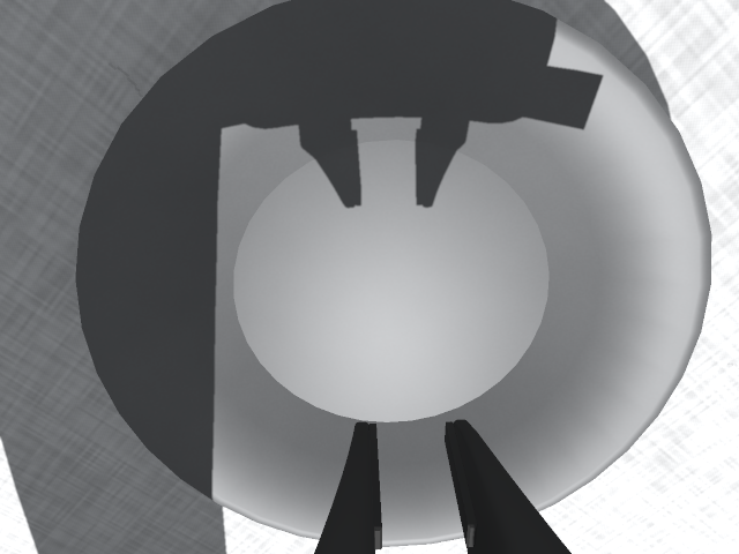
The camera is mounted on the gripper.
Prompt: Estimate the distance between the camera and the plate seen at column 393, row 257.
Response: 15.8cm

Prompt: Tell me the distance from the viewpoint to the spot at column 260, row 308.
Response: 16.4cm

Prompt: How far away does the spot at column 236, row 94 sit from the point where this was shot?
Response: 12.6cm

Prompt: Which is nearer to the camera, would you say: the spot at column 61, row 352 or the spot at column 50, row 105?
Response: The spot at column 50, row 105

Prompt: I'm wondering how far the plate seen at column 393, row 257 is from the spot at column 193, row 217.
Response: 5.4cm

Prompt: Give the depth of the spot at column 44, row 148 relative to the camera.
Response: 14.8cm

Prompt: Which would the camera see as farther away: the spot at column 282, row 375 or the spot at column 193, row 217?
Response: The spot at column 282, row 375

